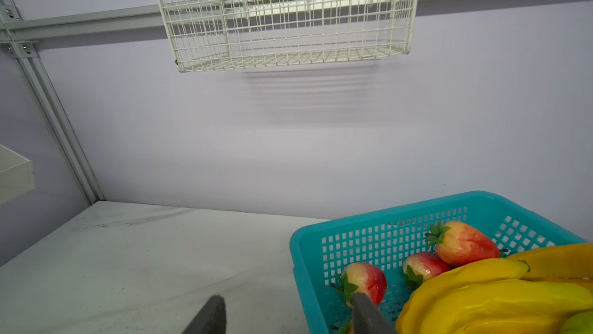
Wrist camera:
Q: What's the lateral misalignment of the fake fruits at 495,306 relative to the jaws? Answer in cm. Count right as positive.
A: +22.4
Q: What's the lateral misalignment of the teal basket at 317,246 relative to the jaws? Answer in cm. Use signs: + is right.
A: +4.8
Q: In the end effector frame, what up/down move lines me up with the fake fruits at 495,306? Answer in cm. Use signs: + is down.
A: +14.0
Q: would 5.4 cm of forward travel leave the gripper short of the fake fruits at 495,306
Answer yes or no.
A: yes
Q: Forward gap along the approach axis between gripper tips and the teal basket at 317,246? Answer in cm.
A: 19.4
